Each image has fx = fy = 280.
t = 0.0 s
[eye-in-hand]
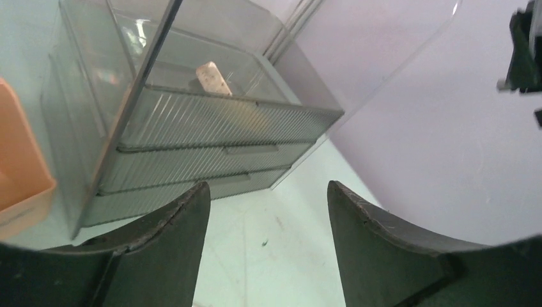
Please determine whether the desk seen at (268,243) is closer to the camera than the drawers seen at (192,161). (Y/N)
N
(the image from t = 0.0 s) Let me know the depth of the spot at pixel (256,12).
I'd say 35.3 centimeters.
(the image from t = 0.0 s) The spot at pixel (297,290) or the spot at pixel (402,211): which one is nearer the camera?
The spot at pixel (297,290).
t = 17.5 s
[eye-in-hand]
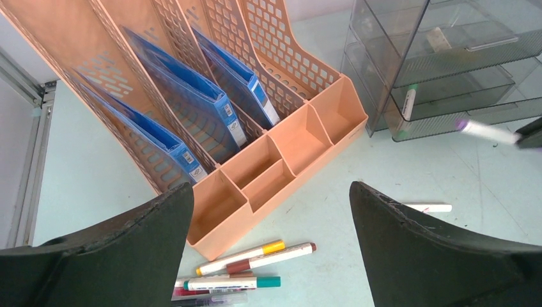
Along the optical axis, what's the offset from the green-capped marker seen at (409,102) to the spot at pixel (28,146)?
About 11.7 centimeters further away.
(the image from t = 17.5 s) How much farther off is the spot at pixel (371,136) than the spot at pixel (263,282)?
Estimated 12.8 centimeters.
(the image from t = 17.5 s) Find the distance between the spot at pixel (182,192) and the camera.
Approximately 13.4 centimeters.
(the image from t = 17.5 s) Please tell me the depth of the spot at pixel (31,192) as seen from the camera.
It's 48.0 centimeters away.
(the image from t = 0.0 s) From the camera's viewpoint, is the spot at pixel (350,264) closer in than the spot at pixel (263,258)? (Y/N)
Y
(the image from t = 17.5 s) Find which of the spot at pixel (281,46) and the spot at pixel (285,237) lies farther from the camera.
The spot at pixel (281,46) is deeper.
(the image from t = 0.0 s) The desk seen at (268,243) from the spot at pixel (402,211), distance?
About 41.2 centimeters.
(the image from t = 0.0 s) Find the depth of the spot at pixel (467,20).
52.7 centimeters.
